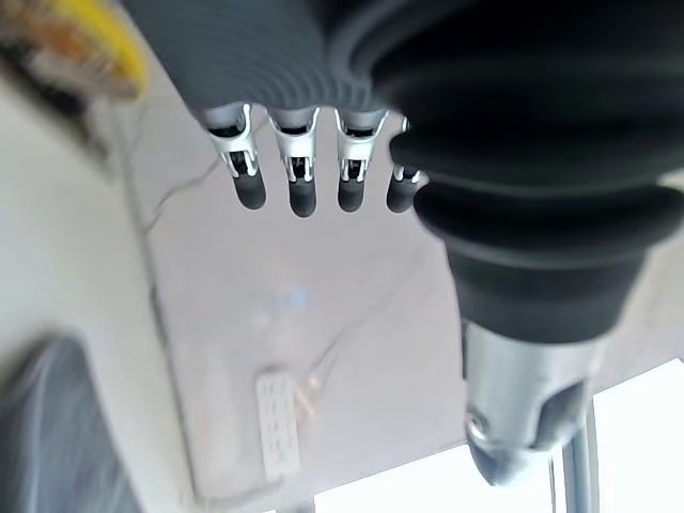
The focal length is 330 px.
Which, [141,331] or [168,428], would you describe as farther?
[168,428]

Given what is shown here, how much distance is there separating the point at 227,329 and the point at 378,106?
2.104 ft

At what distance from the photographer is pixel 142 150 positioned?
1.956 feet

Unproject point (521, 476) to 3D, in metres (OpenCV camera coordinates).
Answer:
(0.051, 0.058, 0.097)

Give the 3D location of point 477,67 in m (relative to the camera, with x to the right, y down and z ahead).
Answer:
(0.018, -0.028, 0.045)

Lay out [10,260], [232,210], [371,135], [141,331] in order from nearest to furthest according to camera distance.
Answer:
[371,135]
[10,260]
[141,331]
[232,210]

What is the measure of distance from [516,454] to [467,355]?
39 mm

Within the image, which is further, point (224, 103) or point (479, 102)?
point (224, 103)

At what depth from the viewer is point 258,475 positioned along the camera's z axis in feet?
2.201

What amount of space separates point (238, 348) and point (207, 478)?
0.252 meters

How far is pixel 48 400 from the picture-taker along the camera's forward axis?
0.743 feet

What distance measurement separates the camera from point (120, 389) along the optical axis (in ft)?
1.246

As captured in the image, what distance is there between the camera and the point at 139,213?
23.30 inches

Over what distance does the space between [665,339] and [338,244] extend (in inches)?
44.55

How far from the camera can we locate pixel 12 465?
15.6 centimetres

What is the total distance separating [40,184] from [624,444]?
1.477 m

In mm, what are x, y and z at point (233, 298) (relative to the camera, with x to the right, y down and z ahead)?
(-222, 44, 650)

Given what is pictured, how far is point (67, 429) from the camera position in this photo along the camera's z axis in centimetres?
24.7

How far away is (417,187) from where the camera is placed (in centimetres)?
14.7

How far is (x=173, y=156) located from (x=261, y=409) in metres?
0.509

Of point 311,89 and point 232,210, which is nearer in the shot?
point 311,89

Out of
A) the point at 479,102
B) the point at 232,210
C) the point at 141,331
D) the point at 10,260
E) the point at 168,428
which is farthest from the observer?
the point at 232,210

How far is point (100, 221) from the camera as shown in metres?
0.401
